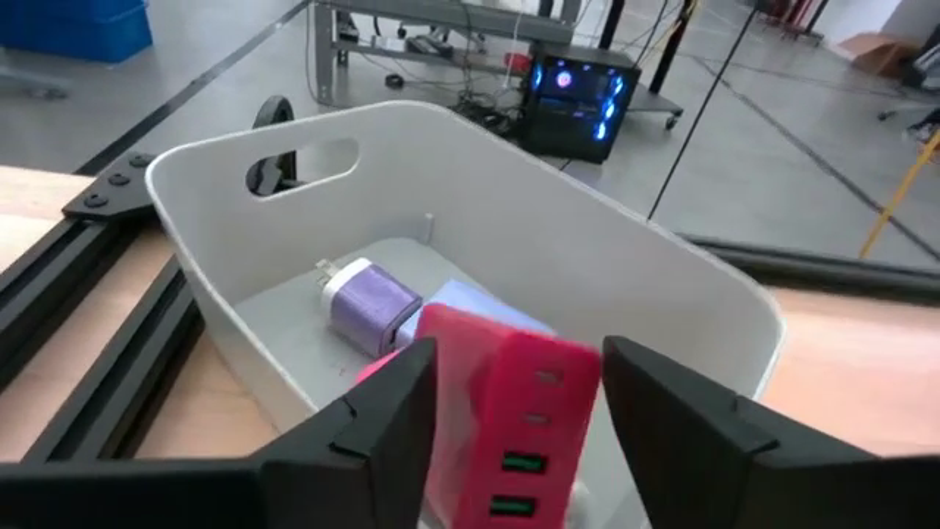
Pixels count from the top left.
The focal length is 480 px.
Which way must you shift to be aligned with the white plastic bin @ x=645, y=279: left or right? Reply in plain English. -> The white plastic bin @ x=645, y=279 lies to the gripper's right.
Given the gripper's current pointing direction, how far ahead of the fingertips is the white plastic bin @ x=645, y=279? Reply in plain English. -> Moving straight along its axis, the tool tip reaches the level of the white plastic bin @ x=645, y=279 after 3.5 inches.
